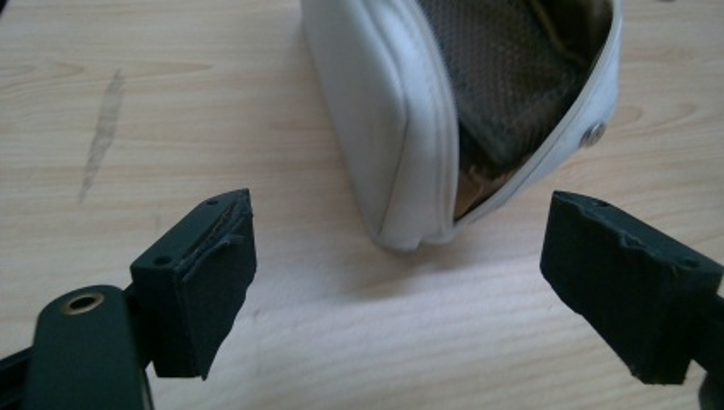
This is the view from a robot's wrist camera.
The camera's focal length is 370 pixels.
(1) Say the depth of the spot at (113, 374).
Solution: 5.0 centimetres
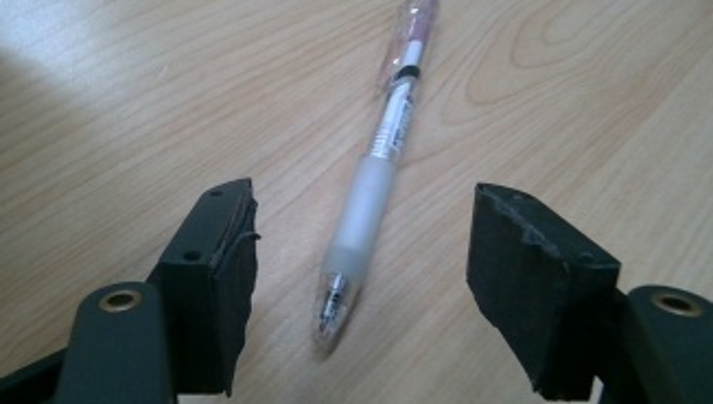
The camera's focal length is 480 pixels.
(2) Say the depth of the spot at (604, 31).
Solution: 20.4 centimetres
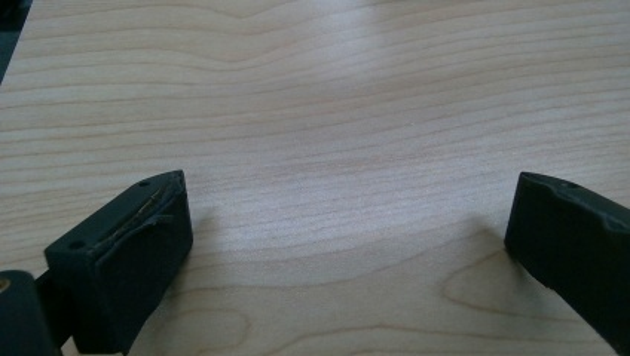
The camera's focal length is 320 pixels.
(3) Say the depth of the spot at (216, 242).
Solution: 9.6 centimetres
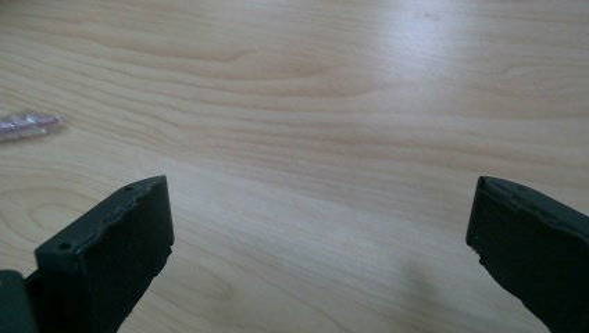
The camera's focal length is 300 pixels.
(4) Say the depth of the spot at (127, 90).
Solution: 17.6 centimetres
